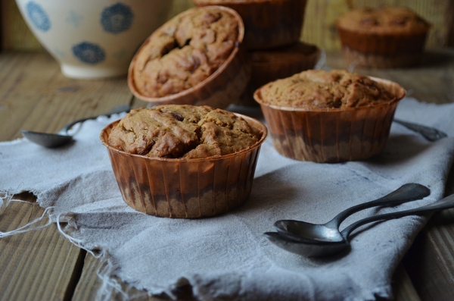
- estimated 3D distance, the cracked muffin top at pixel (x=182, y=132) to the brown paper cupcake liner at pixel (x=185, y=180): 25 millimetres
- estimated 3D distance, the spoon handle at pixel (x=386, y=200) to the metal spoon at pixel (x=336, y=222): 36 millimetres
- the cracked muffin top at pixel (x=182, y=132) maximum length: 78 millimetres
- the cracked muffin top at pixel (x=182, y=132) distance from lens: 403 millimetres
